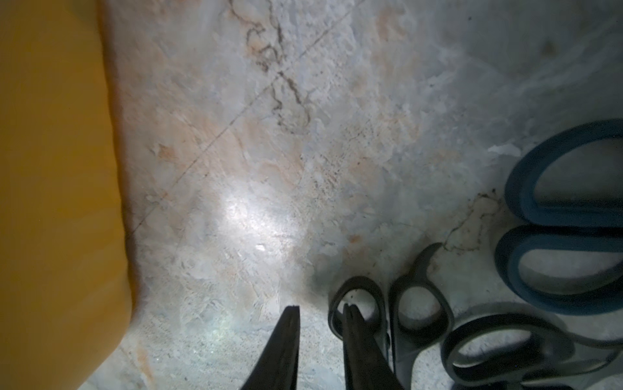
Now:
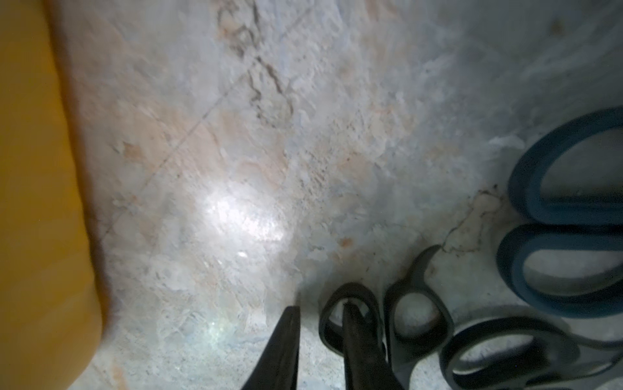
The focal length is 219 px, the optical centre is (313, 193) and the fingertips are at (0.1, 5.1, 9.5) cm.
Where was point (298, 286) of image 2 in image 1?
[309, 279]
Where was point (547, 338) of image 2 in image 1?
[544, 335]
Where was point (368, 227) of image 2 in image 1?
[376, 225]
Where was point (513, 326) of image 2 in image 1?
[510, 322]
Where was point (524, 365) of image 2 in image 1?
[522, 360]
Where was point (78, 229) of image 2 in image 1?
[115, 221]
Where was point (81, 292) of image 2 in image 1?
[115, 279]
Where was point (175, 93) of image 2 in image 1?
[207, 102]
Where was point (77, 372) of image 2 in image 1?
[107, 352]
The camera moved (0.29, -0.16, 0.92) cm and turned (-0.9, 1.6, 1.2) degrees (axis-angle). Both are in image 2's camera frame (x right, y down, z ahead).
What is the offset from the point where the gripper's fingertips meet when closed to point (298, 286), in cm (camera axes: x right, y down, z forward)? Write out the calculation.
In image 1: (309, 279)
Lens distortion: small
With the camera's turn undone = (309, 279) rotated by (0.9, -1.6, -1.2) degrees = (305, 275)
Shift in y = 275 - 286 = -11 px
Pixels from centre = 275 - 193 = 82 px
Depth = (focal length · move down - pixels from centre · move ahead) / shift = (219 · (-0.16) - 82 · 0.92) / (-11) = (-35.04 - 75.44) / (-11) = -110.48 / (-11) = 10.0 cm
Right of the camera ≈ -0.7 cm
Down from the camera ≈ 4.0 cm
Offset = (right, down, depth) - fingertips = (-0.7, 4.0, 10.0) - (0.1, 5.1, 9.5) = (-0.8, -1.1, 0.5) cm
Between the fingers? maybe
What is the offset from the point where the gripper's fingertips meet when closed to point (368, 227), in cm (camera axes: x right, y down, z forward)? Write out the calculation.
In image 1: (376, 225)
Lens distortion: small
With the camera's turn undone = (376, 225) rotated by (0.9, -1.6, -1.2) degrees = (370, 220)
Shift in y = 220 - 227 = -7 px, too small to triangulate
Estimated depth ≈ 8.8 cm
Right of the camera = (x - centre x) · depth / focal length = (368 - 313) · 8.8 / 219 = 2.2 cm
Down from the camera = (y - centre y) · depth / focal length = (227 - 193) · 8.8 / 219 = 1.4 cm
Offset = (right, down, depth) - fingertips = (2.2, 1.4, 8.8) - (0.1, 5.1, 9.5) = (2.1, -3.7, -0.7) cm
Between the fingers? no
